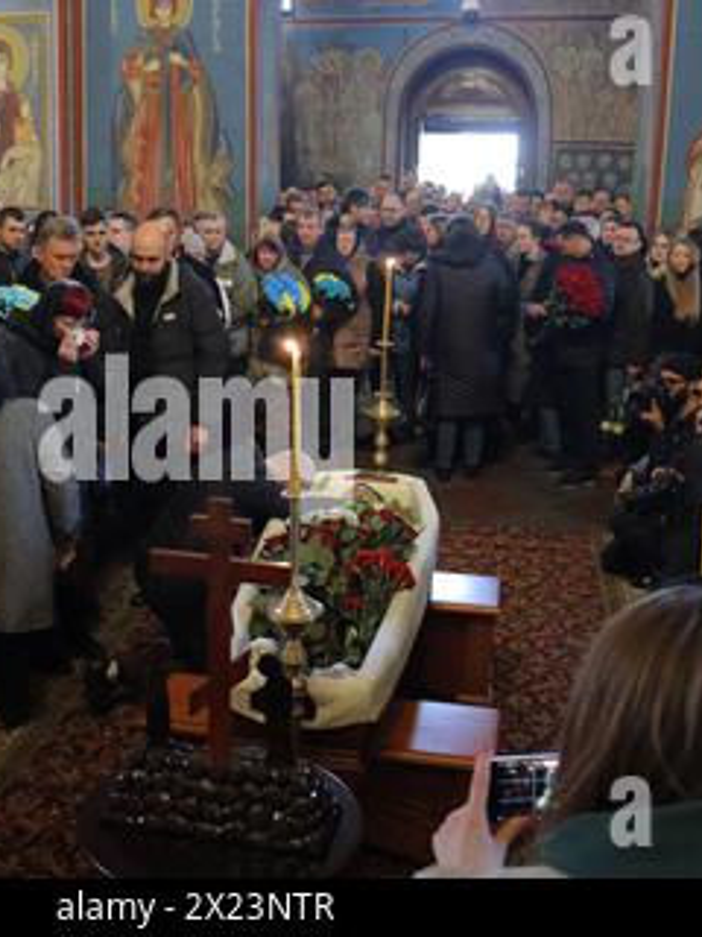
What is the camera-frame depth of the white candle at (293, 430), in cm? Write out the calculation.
Edge pixels: (293, 338), (296, 502)
True span across the view ~ 38.5 cm
Span in pixels = sqrt((296 - 293)**2 + (502 - 338)**2) = 164 px
Focal length ~ 1290 px
Distance from the camera = focal length * true span / span in pixels = 1290 * 38.5 / 164 = 302.8 cm
